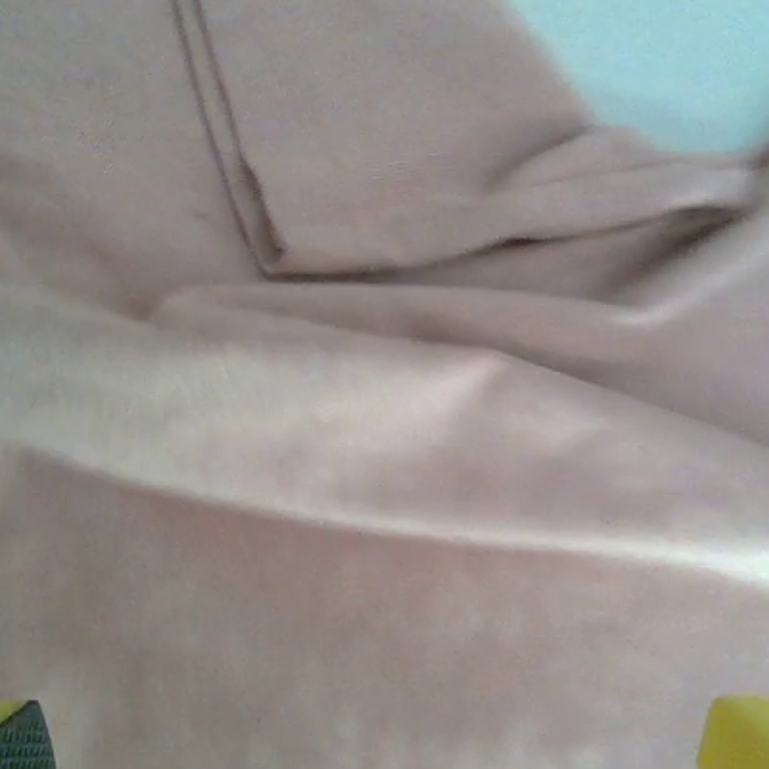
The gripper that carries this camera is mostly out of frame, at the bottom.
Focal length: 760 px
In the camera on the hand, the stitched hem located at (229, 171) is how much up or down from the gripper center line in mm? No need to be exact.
58 up
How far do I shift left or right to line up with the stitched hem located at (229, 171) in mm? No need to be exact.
29 to the left
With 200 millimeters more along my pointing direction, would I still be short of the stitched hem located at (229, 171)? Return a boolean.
false
